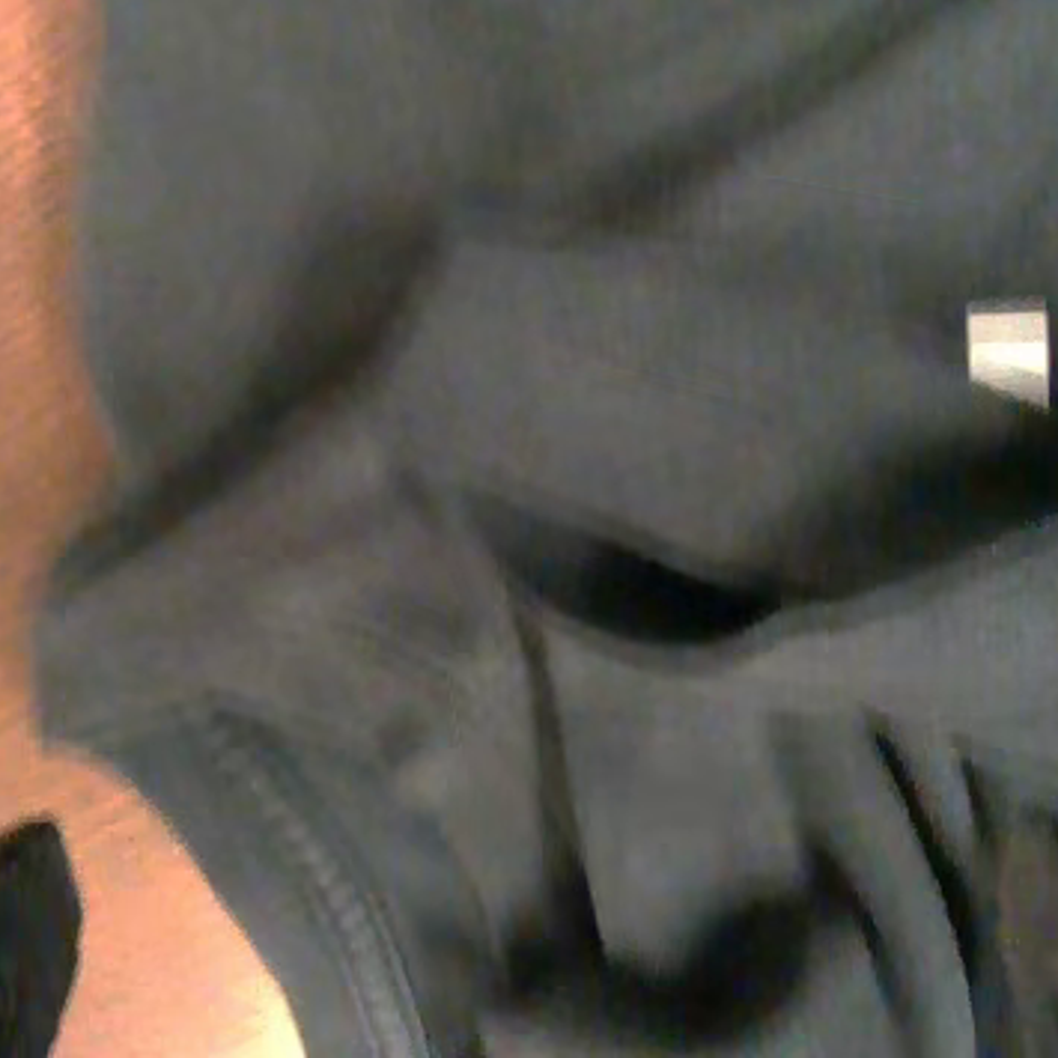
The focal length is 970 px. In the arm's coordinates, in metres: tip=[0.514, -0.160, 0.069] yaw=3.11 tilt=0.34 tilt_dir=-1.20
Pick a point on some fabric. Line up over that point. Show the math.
Fabric: pixel (591, 537)
Spot straight below the gripper: (598, 661)
Gap right in the image ≈ -0.002 m
Gap up in the image ≈ 0.021 m
Image right, in the arm's axes = (cos(yaw), sin(yaw)) = (cos(3.11), sin(3.11)) = (-1.000, 0.032)
Image up, in the arm's axes = (-sin(yaw), cos(yaw)) = (-0.032, -1.000)
Move = gap right * image right + gap up * image up = -0.002 * (-1.000, 0.032) + 0.021 * (-0.032, -1.000) = (0.001, -0.021) m
New position = tip + move = (0.514, -0.160) + (0.001, -0.021) = (0.515, -0.181) m
Length of the move = sqrt(0.001^2 + (-0.021)^2) = 0.021 m
Lined up before the move (within 0.02 m)? 0.021 >= 0.02, so no
